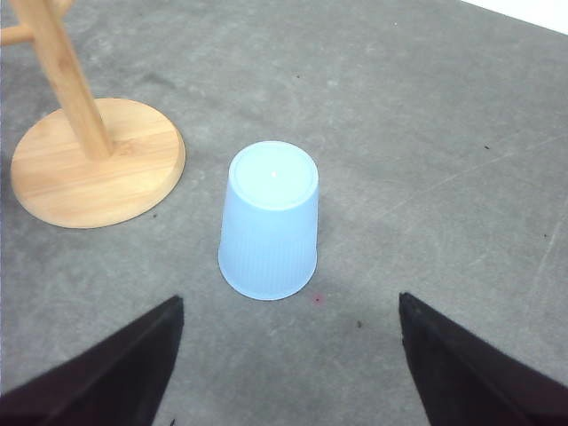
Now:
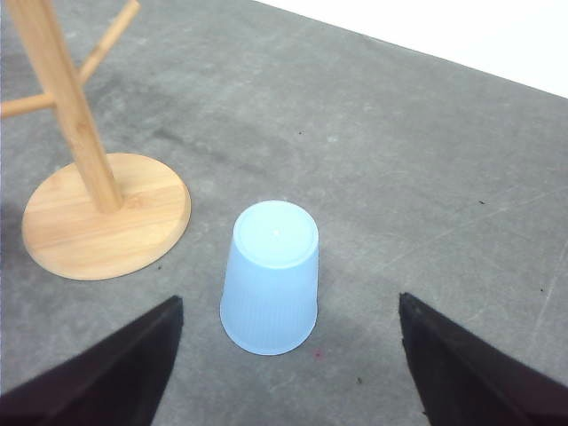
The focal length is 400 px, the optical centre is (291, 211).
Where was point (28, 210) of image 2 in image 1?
[16, 158]
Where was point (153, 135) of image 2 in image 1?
[144, 79]
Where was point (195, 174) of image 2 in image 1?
[189, 120]
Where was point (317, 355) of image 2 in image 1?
[317, 300]
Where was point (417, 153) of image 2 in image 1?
[421, 97]
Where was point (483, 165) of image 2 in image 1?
[489, 109]
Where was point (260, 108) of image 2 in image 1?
[256, 50]
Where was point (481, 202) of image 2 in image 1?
[486, 147]
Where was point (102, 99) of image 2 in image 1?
[88, 42]
